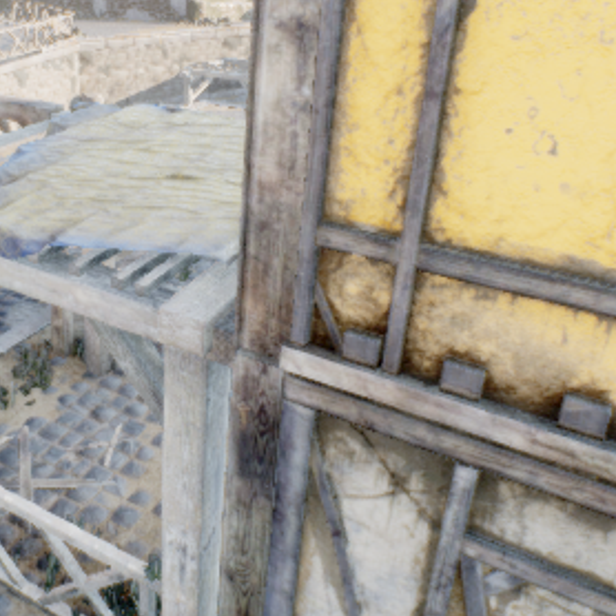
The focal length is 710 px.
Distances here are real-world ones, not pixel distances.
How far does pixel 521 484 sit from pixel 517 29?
5.33 ft

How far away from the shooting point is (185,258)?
3859mm

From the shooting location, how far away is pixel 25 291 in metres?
3.81

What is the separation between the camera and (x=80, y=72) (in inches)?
1130

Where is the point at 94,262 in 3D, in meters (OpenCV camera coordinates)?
(-1.19, -0.26, 3.77)

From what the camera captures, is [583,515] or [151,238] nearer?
[583,515]

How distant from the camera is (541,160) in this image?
8.11 feet

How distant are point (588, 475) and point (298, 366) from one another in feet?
3.55

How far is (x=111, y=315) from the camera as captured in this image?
363 centimetres

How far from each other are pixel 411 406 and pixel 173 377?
126cm

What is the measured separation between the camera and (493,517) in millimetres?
3105

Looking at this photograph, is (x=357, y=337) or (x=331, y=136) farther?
(x=357, y=337)

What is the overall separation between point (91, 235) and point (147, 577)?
7.32 feet

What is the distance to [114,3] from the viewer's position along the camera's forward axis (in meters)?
35.3

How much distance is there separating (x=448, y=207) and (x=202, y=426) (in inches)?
69.9

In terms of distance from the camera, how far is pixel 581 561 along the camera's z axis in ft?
9.98

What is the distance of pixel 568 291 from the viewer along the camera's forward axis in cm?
260

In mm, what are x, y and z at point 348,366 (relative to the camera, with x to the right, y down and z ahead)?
(133, 217, 3023)

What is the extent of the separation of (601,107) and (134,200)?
9.14 ft

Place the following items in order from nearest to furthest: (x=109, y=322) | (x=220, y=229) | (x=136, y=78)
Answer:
(x=109, y=322)
(x=220, y=229)
(x=136, y=78)

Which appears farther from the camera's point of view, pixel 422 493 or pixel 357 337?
pixel 422 493

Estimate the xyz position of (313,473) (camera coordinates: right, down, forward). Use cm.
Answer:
(-1, 71, 334)

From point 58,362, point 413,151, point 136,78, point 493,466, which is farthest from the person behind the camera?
point 136,78
